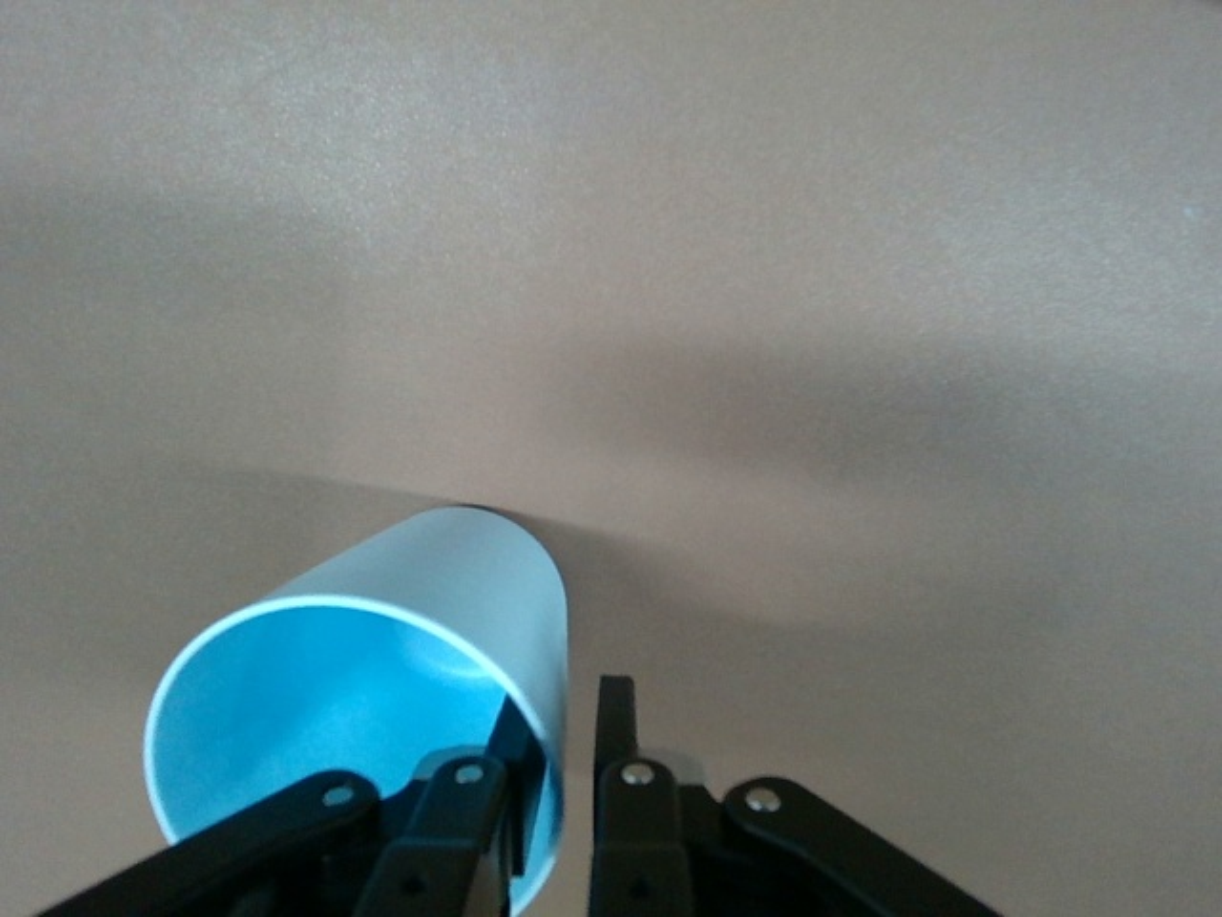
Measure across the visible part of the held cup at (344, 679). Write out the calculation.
Physical span ~ 6.9 cm
Edge pixels: (186, 646), (564, 725)
Span in the image = sqrt((564 - 186)**2 + (725 - 646)**2) = 386 px
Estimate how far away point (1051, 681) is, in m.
0.216
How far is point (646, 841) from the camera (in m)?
0.096
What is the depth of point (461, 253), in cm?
18.9
